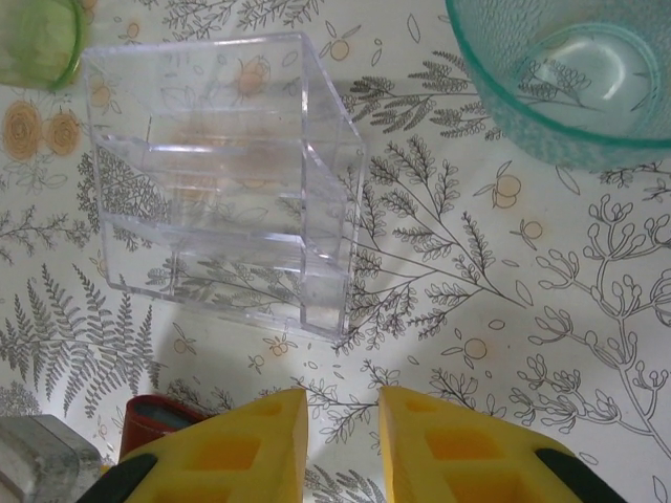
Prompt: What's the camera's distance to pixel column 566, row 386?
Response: ~163mm

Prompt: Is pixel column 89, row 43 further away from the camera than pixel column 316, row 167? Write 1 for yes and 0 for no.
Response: 1

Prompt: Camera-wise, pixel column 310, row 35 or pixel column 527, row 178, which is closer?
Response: pixel column 527, row 178

